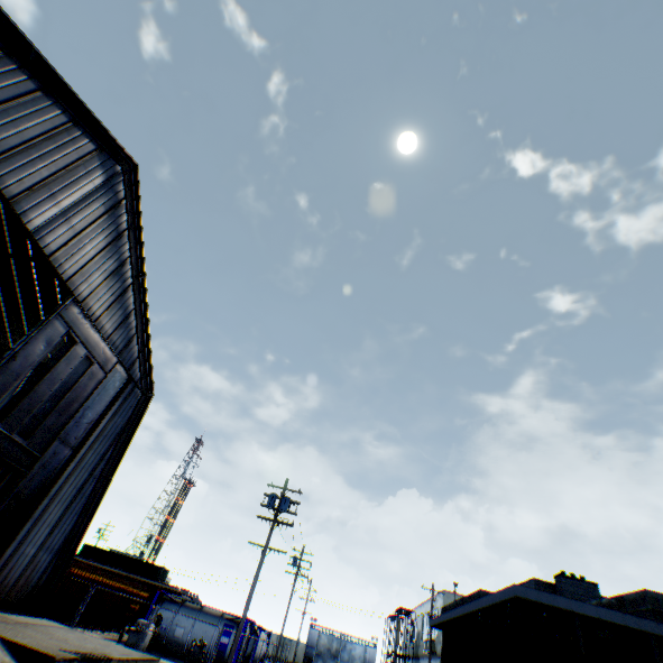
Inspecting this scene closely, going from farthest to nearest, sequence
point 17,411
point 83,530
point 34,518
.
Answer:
point 83,530, point 34,518, point 17,411

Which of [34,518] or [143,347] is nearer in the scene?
[34,518]

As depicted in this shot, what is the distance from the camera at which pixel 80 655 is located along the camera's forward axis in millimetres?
11296

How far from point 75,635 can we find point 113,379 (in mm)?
10866

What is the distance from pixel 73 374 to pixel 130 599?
826 inches

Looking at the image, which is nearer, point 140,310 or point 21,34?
point 21,34

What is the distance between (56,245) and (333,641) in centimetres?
7272

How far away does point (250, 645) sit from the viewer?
30846 mm

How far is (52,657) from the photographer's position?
10265 mm

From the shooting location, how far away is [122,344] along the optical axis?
63.5ft

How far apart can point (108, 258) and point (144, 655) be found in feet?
58.0

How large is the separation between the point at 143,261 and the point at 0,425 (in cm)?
956

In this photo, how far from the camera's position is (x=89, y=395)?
17489 millimetres

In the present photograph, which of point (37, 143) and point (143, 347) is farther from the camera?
point (143, 347)

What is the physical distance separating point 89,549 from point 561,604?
59153mm

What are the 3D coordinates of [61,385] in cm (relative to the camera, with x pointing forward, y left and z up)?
(1603, 1206, -239)

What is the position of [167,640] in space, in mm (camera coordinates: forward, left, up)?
(24076, 10920, -20511)

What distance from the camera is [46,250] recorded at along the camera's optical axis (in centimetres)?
1428

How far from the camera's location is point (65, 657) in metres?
10.6

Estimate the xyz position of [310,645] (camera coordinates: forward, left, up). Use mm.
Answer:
(60046, 3588, -52096)

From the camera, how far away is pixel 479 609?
17911 millimetres

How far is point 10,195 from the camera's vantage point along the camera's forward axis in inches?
498

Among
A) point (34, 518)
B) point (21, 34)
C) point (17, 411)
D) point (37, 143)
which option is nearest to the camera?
point (21, 34)
